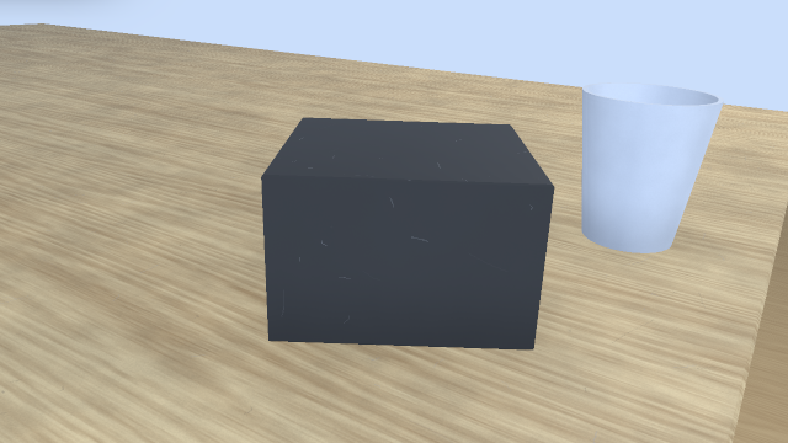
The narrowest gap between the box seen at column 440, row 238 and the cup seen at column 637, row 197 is 2.3 in.
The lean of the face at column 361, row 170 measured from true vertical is 90°.
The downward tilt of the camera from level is 21°.
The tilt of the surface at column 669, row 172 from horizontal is 82°.
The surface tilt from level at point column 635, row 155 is 83°.
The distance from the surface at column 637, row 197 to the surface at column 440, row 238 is 7.1 in.
